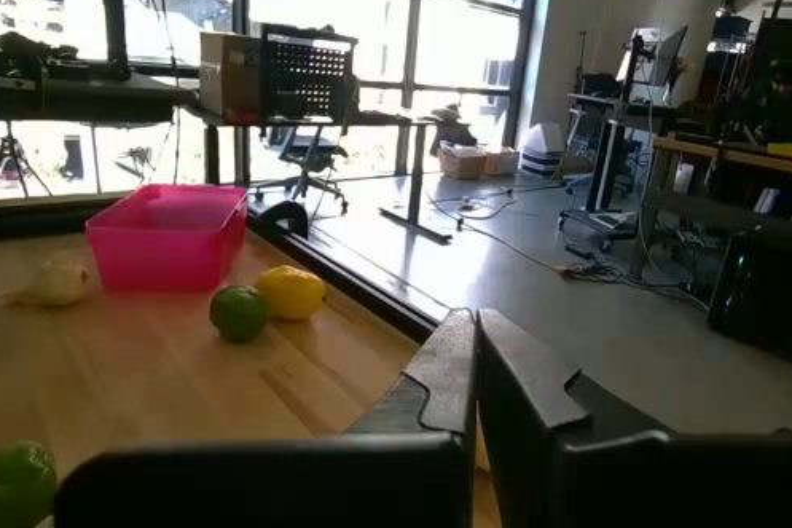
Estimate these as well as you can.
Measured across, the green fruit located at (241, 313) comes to 47 mm.
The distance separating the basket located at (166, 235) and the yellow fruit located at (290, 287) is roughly 137 mm.
